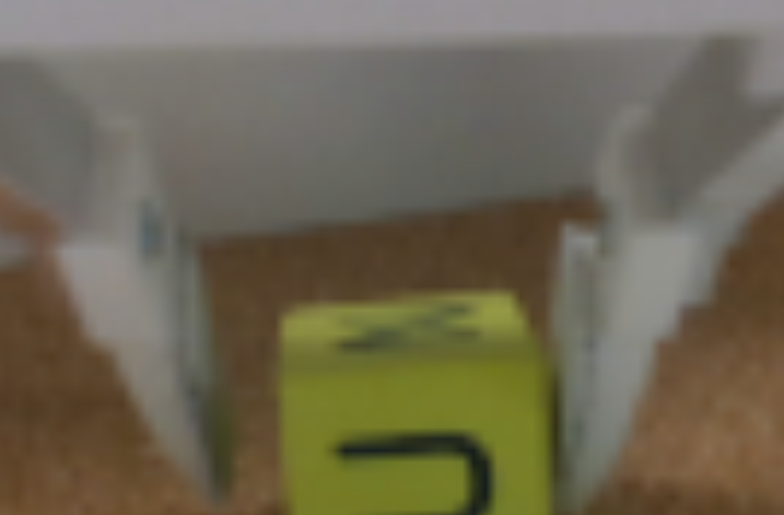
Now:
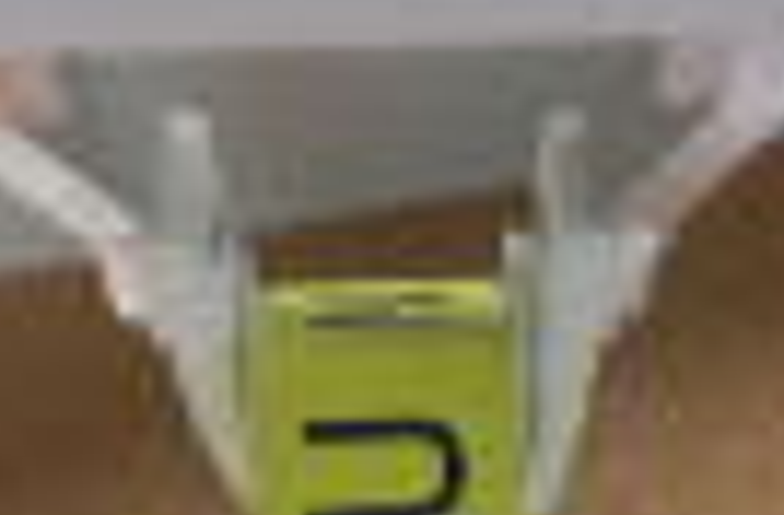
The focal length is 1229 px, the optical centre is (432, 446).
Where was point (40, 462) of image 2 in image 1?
out of view
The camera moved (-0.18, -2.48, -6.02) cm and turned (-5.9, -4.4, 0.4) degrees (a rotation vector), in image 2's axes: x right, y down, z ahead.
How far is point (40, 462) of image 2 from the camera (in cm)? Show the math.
Match in image 1: out of view, so can't triangulate
Depth by eye ≈ 30.9 cm
